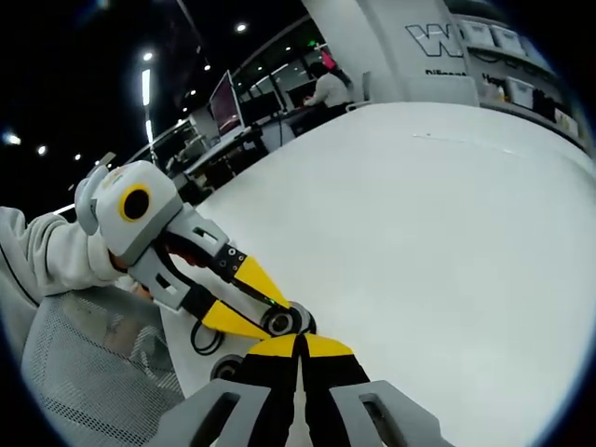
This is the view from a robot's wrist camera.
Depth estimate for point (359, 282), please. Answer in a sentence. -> Point (359, 282) appears at a camera distance of 0.157 metres.
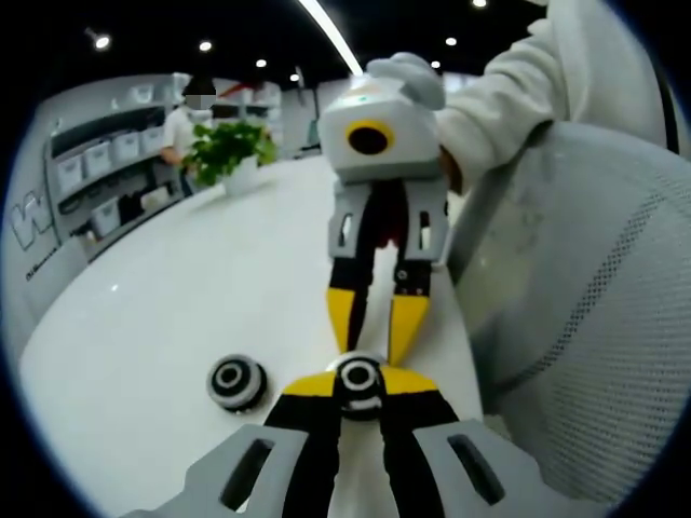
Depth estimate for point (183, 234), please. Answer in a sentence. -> Point (183, 234) appears at a camera distance of 0.453 metres.
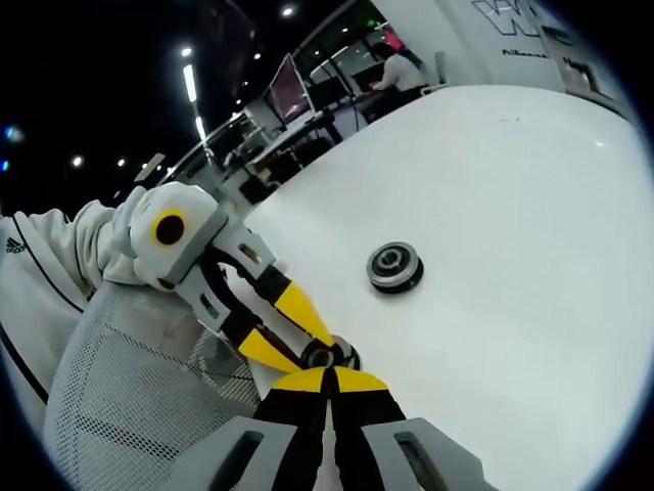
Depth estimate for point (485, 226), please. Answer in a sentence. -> Point (485, 226) appears at a camera distance of 0.153 metres.
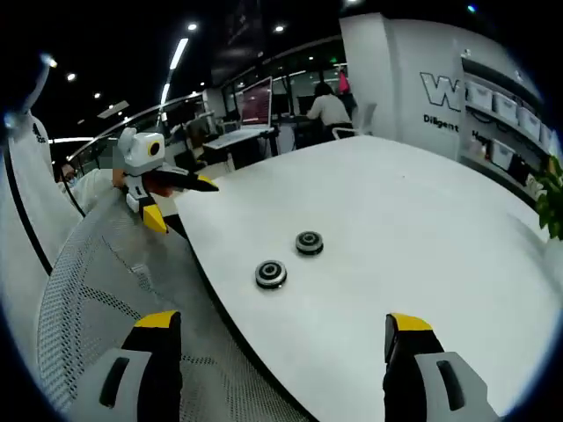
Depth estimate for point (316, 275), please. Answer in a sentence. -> Point (316, 275) appears at a camera distance of 0.253 metres.
